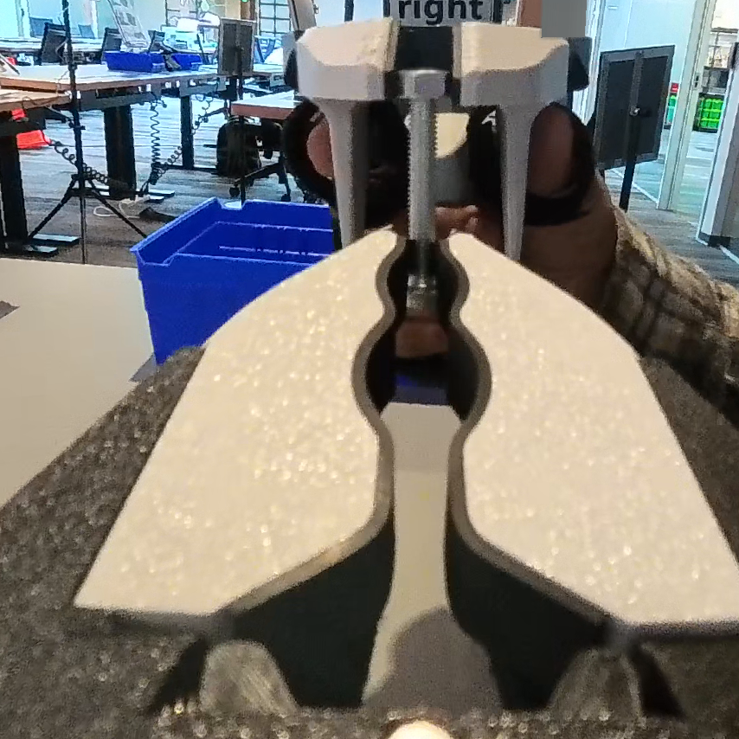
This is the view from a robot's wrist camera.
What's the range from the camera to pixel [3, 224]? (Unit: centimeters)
334
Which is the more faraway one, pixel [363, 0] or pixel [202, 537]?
pixel [363, 0]
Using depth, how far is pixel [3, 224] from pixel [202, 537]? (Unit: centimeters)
373
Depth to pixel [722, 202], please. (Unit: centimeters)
398
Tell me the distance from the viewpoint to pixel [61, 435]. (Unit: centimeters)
49
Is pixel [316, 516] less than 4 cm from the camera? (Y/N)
N
